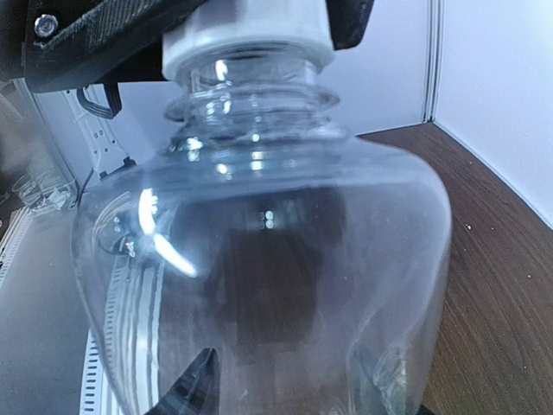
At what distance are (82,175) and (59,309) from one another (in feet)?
1.218

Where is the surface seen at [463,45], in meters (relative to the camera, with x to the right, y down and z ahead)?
(0.434, -0.381, 0.530)

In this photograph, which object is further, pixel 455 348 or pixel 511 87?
pixel 511 87

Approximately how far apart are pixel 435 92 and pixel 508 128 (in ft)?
0.886

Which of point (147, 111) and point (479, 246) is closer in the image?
point (479, 246)

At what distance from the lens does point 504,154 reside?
51.0 centimetres

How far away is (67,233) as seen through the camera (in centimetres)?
55.4

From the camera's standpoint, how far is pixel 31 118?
496 millimetres

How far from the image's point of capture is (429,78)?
0.685 m

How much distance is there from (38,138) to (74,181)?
15.6cm

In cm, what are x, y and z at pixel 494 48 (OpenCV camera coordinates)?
(45.3, -33.3, 44.4)

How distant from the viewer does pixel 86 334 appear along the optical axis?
1.199 feet

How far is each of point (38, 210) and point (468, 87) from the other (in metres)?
1.197

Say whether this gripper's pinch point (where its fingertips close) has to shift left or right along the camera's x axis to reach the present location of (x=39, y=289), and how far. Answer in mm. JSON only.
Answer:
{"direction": "left", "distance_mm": 492}

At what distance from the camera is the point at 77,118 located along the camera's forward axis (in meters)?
0.359

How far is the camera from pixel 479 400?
236mm

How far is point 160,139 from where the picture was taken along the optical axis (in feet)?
2.149

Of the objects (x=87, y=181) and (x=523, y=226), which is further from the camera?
(x=87, y=181)

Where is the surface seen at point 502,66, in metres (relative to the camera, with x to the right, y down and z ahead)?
(0.462, -0.292, 0.442)

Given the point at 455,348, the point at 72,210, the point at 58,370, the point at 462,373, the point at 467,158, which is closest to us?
the point at 462,373

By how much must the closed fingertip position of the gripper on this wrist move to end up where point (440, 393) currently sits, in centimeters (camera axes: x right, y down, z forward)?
(18.3, 16.3, 16.5)

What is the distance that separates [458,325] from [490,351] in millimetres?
59

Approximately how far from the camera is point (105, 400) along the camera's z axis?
286 millimetres

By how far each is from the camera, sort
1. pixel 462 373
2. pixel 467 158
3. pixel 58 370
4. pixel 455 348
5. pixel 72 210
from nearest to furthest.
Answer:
pixel 462 373 < pixel 455 348 < pixel 58 370 < pixel 467 158 < pixel 72 210

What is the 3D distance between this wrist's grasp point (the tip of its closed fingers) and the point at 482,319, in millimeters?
364

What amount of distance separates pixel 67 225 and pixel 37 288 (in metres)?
0.187

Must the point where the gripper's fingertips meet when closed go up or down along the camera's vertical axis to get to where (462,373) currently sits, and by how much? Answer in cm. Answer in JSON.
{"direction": "down", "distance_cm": 14.9}
